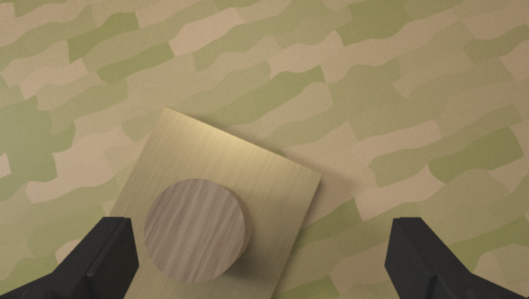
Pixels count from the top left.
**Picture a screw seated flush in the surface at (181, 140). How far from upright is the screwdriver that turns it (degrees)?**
0

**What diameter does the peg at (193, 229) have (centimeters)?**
4.6

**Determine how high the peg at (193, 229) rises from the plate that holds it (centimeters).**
3.4

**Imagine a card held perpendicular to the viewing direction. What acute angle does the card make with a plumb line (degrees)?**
79

